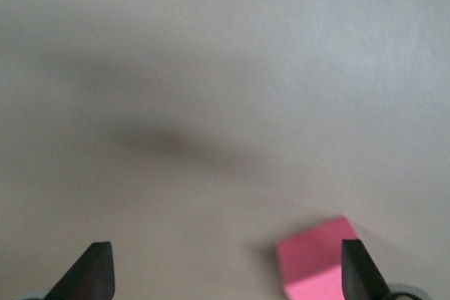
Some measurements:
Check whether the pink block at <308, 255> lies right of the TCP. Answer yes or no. Yes
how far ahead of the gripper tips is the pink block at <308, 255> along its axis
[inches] Approximately 4.1 in
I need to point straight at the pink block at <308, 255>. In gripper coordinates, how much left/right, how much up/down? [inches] 2.0 in to the right, then 2.3 in down
